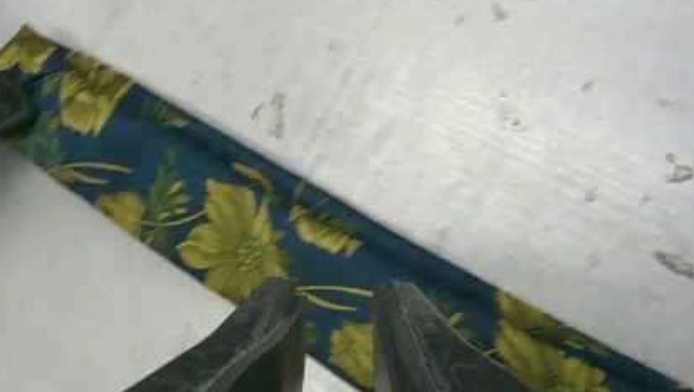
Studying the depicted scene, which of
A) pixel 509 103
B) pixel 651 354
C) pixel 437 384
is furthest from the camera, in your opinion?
pixel 509 103

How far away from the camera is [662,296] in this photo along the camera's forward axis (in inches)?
7.28

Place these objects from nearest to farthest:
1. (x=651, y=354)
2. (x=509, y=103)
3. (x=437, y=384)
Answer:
(x=437, y=384) < (x=651, y=354) < (x=509, y=103)

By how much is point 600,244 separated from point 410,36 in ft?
0.264

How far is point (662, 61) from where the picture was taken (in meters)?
0.193

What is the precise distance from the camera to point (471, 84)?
0.683 ft

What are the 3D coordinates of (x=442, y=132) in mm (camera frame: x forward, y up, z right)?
(209, 18, 27)

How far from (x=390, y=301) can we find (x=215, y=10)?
0.479ft

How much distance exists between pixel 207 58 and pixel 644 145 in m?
0.135

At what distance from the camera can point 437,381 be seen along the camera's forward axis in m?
0.089

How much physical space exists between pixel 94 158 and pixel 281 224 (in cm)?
7.0

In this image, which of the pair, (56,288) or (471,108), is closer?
(471,108)

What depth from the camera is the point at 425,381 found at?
89 millimetres

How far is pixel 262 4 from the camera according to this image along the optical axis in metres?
0.233

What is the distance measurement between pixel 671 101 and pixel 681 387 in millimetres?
73

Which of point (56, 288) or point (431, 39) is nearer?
point (431, 39)

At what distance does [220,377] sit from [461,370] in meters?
0.030

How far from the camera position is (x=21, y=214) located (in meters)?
0.253

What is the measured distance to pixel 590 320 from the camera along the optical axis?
19.0cm

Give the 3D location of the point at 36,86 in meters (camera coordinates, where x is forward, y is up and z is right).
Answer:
(0.249, 0.037, -0.106)

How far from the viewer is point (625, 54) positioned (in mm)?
196

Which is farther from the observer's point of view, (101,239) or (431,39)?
(101,239)

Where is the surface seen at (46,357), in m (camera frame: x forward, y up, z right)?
(0.241, -0.054, -0.100)
